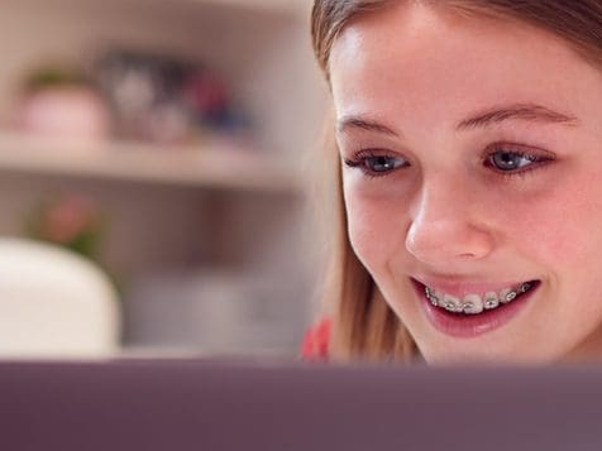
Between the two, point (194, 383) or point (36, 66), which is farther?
point (36, 66)

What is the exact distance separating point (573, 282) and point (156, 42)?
2860mm

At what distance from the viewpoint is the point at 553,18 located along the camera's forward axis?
858mm

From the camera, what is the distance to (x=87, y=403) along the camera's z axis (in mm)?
516

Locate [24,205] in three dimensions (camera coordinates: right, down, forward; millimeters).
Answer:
(-698, -51, 3396)

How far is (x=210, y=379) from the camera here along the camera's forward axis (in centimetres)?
50

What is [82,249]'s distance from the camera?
312 centimetres

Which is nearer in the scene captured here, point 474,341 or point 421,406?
point 421,406

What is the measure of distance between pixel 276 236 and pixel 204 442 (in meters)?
3.19

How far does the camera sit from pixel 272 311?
3.36 m

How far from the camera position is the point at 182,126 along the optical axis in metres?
3.51

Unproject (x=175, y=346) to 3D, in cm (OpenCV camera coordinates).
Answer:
(-31, 30, 332)

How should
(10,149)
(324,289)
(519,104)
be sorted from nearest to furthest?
(519,104) < (324,289) < (10,149)

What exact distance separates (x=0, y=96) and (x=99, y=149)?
1.10ft

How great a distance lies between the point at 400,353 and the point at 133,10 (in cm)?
261

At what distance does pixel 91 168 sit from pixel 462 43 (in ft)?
8.13

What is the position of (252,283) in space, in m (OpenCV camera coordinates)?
(-0.12, 0.14, 3.29)

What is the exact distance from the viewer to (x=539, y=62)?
2.81 ft

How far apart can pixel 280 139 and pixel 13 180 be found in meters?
0.74

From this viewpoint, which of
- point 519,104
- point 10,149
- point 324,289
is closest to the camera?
point 519,104

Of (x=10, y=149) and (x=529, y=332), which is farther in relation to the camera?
(x=10, y=149)

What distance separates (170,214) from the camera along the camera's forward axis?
3711mm

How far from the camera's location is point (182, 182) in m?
3.70
